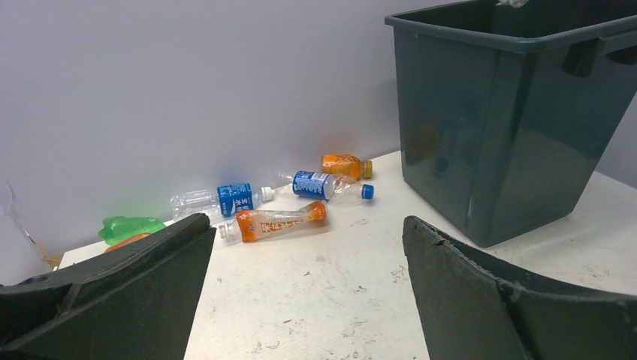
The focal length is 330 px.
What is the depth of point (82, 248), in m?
0.679
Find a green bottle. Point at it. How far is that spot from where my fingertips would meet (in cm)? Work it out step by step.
Where the fingertips would meet: at (305, 221), depth ≈ 14.9 cm
Green bottle: at (122, 226), depth ≈ 64.0 cm
Ahead = object depth - fingertip depth = 64.0 - 14.9 = 49.1 cm
Right of the fingertips ≈ -37.9 cm
Down from the fingertips ≈ 6.8 cm
Total distance = sqrt(ahead^2 + right^2 + down^2) = sqrt(49.1^2 + (-37.9)^2 + 6.8^2) = 62.4 cm
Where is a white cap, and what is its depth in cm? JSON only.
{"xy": [266, 190], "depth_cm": 72.8}
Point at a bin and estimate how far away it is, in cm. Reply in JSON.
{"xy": [516, 79], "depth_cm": 36.9}
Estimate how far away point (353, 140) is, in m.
0.794
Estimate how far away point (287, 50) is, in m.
0.632
